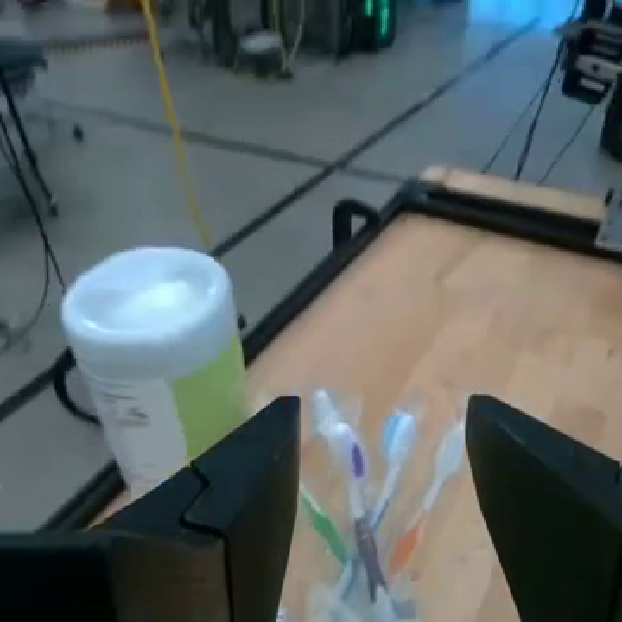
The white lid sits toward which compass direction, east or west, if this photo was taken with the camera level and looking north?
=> West.
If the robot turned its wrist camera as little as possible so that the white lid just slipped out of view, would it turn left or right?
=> Right.
